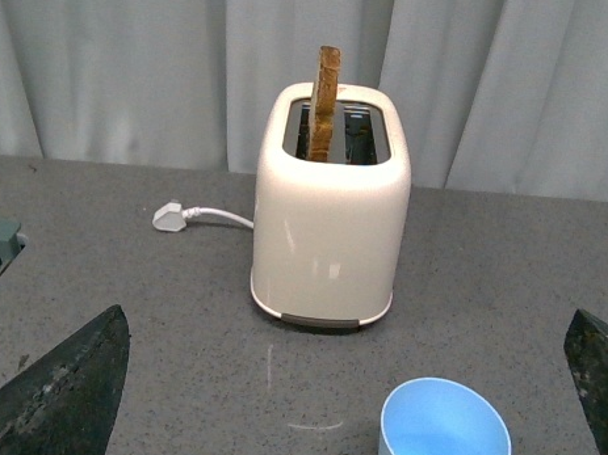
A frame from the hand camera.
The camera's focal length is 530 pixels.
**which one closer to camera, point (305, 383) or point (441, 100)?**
point (305, 383)

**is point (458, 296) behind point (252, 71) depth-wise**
no

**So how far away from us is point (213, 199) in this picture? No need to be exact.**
approximately 27 inches

